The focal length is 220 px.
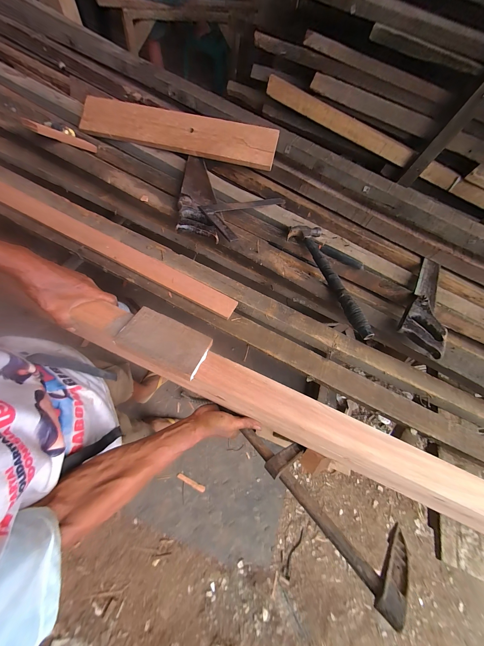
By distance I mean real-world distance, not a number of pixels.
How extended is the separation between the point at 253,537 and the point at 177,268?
4.097 ft

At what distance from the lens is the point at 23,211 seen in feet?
1.748

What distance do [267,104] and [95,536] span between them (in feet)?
6.789

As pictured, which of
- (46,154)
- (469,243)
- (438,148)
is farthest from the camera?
(438,148)

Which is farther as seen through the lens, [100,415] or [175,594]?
[175,594]

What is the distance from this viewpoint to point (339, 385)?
48.5 centimetres

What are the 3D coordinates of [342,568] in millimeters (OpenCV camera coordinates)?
(468, 1142, 1006)

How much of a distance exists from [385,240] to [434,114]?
0.536 m

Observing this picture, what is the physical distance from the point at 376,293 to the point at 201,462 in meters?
1.095

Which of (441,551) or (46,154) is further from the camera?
(46,154)

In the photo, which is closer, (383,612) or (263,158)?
(383,612)

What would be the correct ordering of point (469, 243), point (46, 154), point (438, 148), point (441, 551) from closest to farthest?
point (441, 551), point (469, 243), point (46, 154), point (438, 148)

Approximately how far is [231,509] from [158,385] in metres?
0.695

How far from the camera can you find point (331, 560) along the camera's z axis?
1013 millimetres

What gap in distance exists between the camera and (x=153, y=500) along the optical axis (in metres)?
0.999

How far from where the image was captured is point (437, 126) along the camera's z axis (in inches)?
28.70

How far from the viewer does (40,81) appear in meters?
0.695

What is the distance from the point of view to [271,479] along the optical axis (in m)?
1.078

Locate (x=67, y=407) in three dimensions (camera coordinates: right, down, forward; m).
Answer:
(-0.297, 0.144, 0.366)

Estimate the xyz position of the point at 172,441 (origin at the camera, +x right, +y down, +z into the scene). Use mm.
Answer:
(-127, 218, 396)

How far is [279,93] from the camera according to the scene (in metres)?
0.883

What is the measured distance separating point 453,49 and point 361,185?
49.2 centimetres

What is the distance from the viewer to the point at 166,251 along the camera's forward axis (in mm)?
568
